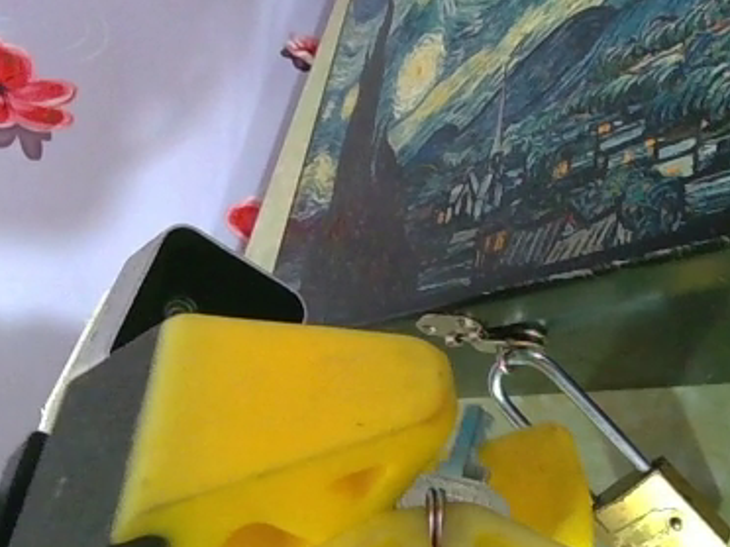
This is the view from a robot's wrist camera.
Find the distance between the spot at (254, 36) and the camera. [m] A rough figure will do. 0.73m
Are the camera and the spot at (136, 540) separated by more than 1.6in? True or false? true
